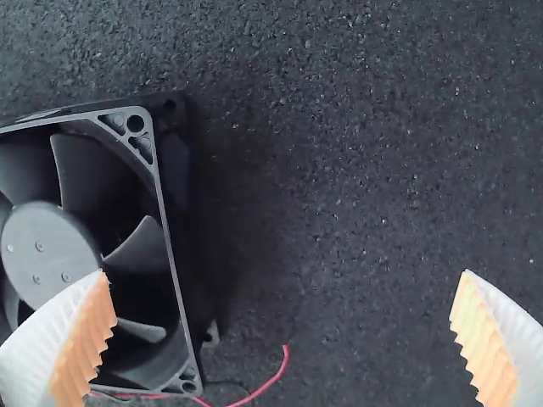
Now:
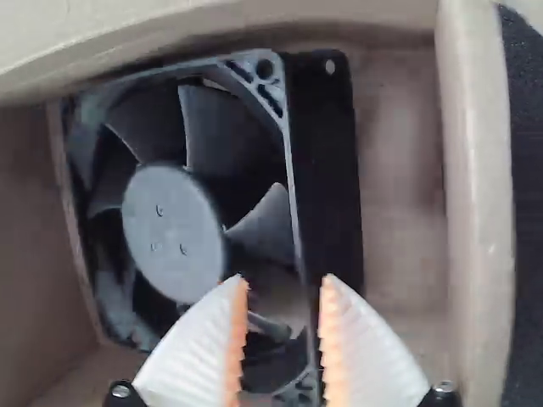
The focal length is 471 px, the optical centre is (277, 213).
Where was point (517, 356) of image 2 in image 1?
out of view
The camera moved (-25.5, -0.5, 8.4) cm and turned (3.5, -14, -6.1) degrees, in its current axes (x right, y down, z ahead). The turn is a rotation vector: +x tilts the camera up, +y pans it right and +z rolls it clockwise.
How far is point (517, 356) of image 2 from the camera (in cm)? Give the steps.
In image 1: out of view, so can't triangulate
Depth ≈ 14.6 cm
